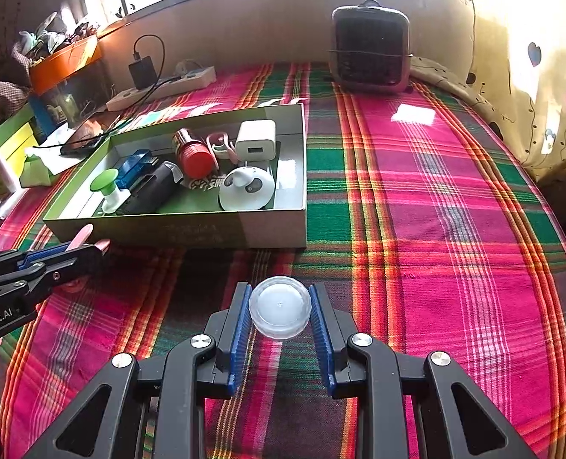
Guess how far pixel (273, 240) is from the lens. (in inches)
Measured from the camera, pixel (273, 240) is 6.6 in away.
camera to pixel (390, 366) distance pls
(in inches)
The camera is separated from pixel (390, 366) by 2.5 in.
Work out how far pixel (179, 356) is from the camera's viewpoint. (in inches)
Pixel (179, 356) lies at roughly 2.7 in from the camera.
Is pixel (190, 310) in front of pixel (332, 139), as seen from the camera?
yep
Along the viewing direction, how far away is pixel (391, 20), in inches?
The distance between the camera and pixel (391, 20) comes out to 9.7 in.
